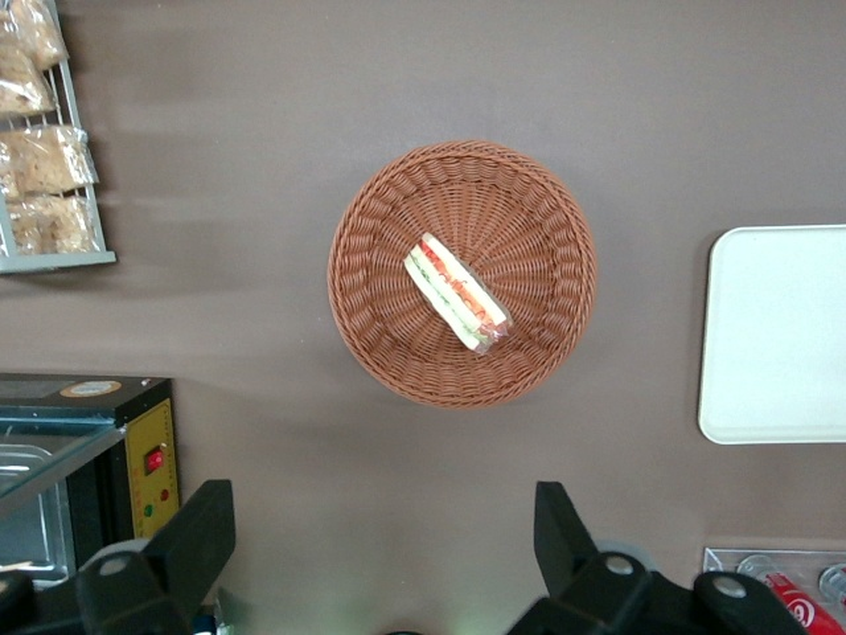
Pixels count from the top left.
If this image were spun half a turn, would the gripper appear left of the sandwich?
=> no
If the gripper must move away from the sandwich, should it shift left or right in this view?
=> left
